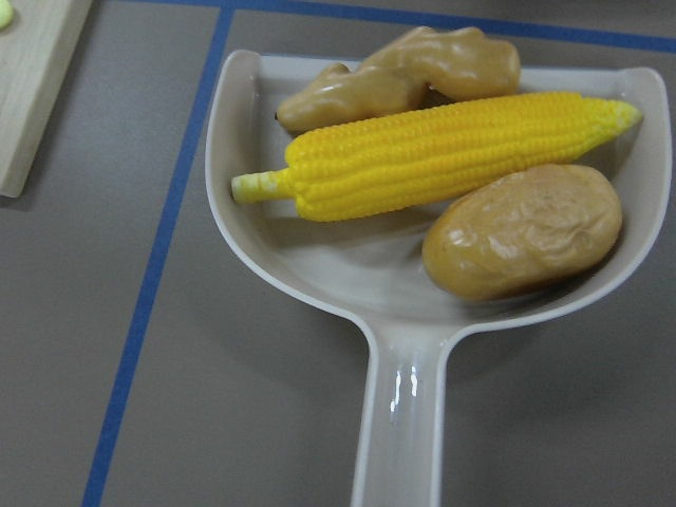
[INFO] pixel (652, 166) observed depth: 0.24 metres
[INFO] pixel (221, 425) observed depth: 0.26 metres
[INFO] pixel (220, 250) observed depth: 0.28 metres
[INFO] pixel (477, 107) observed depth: 0.24 metres
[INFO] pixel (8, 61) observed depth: 0.31 metres
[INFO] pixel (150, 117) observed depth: 0.31 metres
